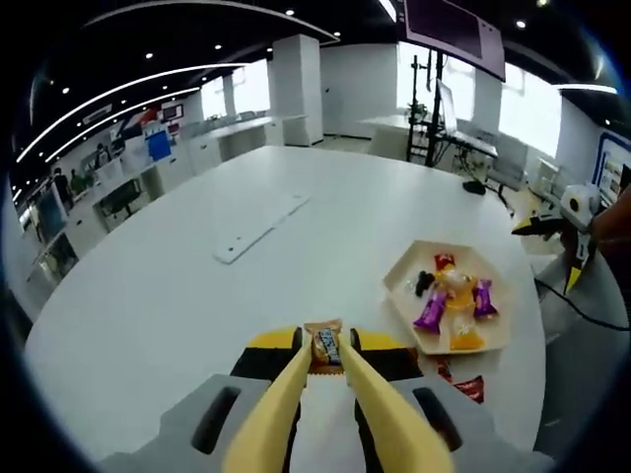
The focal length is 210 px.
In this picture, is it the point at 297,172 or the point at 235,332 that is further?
the point at 297,172

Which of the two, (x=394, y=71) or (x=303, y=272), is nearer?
(x=303, y=272)

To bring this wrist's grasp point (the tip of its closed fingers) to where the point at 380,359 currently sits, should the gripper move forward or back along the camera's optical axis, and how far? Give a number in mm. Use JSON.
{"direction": "back", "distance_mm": 53}

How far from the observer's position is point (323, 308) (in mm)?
274

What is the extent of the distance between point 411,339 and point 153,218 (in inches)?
29.75

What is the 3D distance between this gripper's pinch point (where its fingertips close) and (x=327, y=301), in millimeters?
165

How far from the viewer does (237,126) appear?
2.790 meters

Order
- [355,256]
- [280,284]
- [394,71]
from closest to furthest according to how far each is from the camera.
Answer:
1. [280,284]
2. [355,256]
3. [394,71]

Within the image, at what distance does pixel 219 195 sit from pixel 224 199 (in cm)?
4.9

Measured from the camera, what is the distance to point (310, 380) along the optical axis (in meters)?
0.194

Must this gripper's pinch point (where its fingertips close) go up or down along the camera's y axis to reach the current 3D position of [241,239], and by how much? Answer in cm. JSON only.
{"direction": "up", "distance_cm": 4.8}

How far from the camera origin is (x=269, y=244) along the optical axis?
38.8 cm

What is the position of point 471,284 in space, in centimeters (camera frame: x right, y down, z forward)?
(22.3, 6.9, 25.2)

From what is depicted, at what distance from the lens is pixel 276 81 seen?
11.098 feet

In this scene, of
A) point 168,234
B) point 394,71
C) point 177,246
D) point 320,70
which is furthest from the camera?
point 320,70

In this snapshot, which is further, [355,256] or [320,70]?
[320,70]

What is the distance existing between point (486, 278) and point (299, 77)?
4.374 metres

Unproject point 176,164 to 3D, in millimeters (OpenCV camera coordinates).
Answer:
(-1504, -764, 1644)

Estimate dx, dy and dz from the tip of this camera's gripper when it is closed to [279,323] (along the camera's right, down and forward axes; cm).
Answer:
(-5.6, 6.2, 13.2)

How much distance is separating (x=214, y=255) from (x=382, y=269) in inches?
12.23

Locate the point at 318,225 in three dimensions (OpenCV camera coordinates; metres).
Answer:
(-0.010, -0.028, 0.434)

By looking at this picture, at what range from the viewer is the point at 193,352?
21.1 cm

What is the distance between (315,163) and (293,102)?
375.0 centimetres

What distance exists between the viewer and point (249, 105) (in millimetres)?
4560

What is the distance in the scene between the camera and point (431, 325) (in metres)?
0.217

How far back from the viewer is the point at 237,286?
12.11 inches

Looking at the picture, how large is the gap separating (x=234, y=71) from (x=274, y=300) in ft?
22.020
